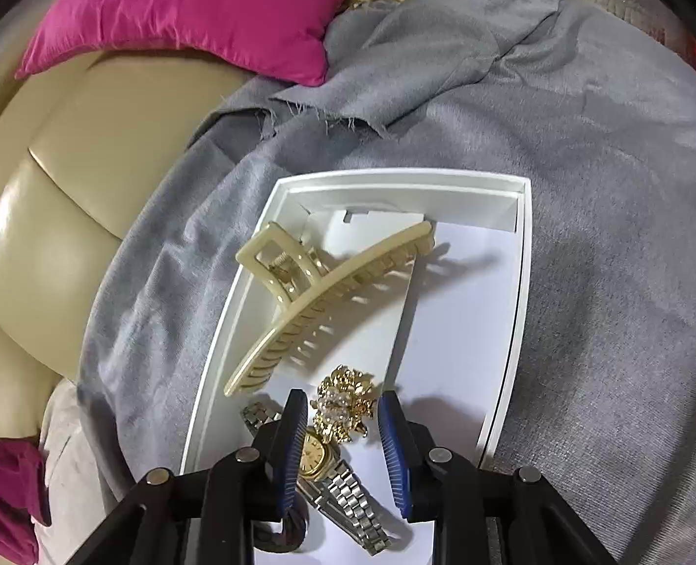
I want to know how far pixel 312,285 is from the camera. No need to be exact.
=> 5 inches
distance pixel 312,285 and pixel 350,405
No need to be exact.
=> 2 inches
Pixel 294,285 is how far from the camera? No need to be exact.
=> 6 inches
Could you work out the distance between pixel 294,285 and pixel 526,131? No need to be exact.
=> 8 inches
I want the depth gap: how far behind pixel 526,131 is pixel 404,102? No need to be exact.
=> 2 inches
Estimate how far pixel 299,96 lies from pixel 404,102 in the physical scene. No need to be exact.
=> 4 inches
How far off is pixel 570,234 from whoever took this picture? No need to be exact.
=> 5 inches
